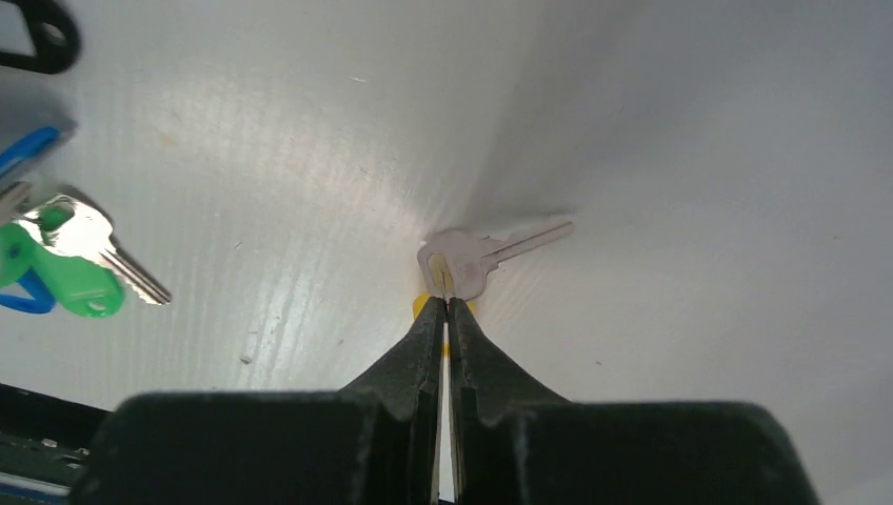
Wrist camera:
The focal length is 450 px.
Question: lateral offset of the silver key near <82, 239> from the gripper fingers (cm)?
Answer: The lateral offset of the silver key near <82, 239> from the gripper fingertips is 13.0 centimetres left.

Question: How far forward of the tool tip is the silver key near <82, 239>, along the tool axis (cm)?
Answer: Counting only the direction the gripper points, the silver key near <82, 239> is ahead of the jaw tips by 2.5 centimetres.

